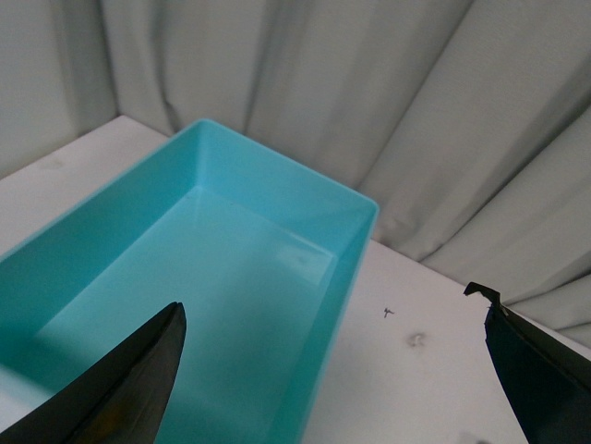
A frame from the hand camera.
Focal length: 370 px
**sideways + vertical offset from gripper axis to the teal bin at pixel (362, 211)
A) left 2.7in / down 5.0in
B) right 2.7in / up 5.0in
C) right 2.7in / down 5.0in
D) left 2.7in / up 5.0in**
C

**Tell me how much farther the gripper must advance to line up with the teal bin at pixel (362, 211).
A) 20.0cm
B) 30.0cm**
B

